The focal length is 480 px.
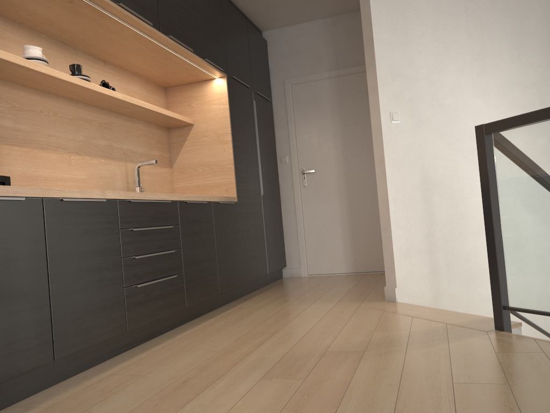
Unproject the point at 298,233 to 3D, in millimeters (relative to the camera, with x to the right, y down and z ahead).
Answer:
(250, 291, 5107)

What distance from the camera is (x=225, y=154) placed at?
13.3 ft

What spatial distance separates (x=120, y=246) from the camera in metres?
2.49

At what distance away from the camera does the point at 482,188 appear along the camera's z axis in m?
2.34

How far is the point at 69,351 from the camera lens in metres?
2.08

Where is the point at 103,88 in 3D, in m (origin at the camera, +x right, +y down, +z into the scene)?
(-1.08, -0.74, 3.01)

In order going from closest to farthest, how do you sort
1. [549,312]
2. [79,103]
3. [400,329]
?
[549,312] → [400,329] → [79,103]

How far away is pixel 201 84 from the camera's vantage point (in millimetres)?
4117

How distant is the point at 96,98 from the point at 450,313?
256 cm

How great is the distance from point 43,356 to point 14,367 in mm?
142

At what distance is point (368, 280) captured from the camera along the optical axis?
14.3 feet

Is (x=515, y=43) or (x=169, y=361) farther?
(x=515, y=43)

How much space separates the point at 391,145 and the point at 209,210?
54.5 inches

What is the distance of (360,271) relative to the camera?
4.90 m

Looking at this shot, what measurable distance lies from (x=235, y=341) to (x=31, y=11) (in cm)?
210

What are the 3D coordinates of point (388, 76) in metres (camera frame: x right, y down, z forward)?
(0.79, -0.91, 3.33)

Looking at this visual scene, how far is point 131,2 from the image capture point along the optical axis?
110 inches

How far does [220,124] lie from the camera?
4059 mm

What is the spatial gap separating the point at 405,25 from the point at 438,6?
390 millimetres

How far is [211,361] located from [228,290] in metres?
1.61

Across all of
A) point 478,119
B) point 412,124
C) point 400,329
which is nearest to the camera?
point 400,329

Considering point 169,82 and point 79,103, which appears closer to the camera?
point 79,103

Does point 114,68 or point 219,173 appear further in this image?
point 219,173
